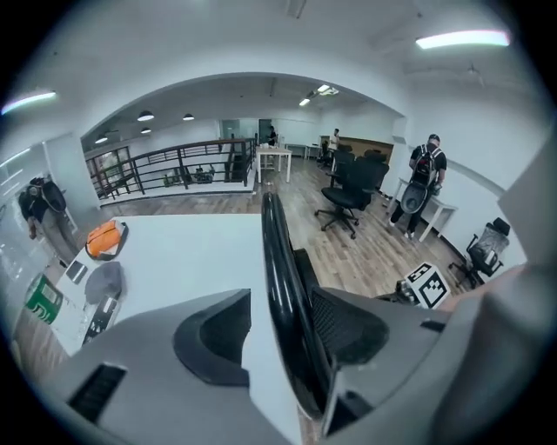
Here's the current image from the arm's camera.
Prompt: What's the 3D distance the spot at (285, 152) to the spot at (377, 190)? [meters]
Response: 2.84 metres

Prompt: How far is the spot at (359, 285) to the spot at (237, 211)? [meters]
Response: 1.85 metres

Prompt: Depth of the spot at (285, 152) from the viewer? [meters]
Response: 2.79 metres

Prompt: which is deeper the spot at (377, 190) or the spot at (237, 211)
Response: the spot at (377, 190)

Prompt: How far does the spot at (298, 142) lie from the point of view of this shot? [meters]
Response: 5.40 metres

